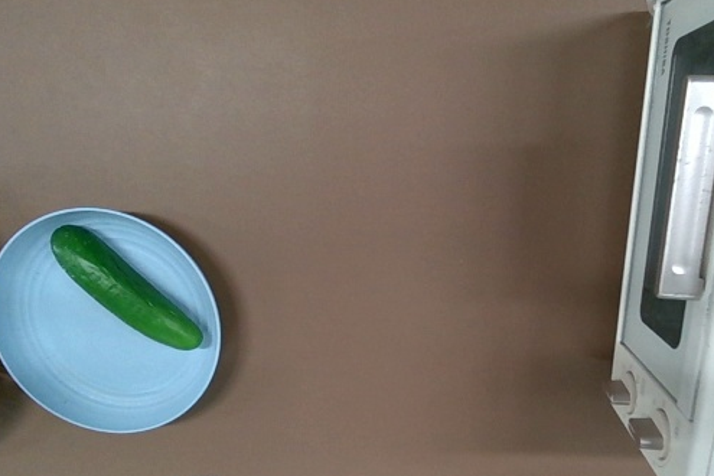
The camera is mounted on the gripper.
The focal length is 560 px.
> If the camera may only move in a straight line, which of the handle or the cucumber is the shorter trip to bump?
the handle
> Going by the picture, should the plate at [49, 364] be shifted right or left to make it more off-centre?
left
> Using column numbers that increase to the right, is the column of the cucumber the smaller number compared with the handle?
yes
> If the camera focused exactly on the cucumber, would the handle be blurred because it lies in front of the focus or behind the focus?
in front of the focus
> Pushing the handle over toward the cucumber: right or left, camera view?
left
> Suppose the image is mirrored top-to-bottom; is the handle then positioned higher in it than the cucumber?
no
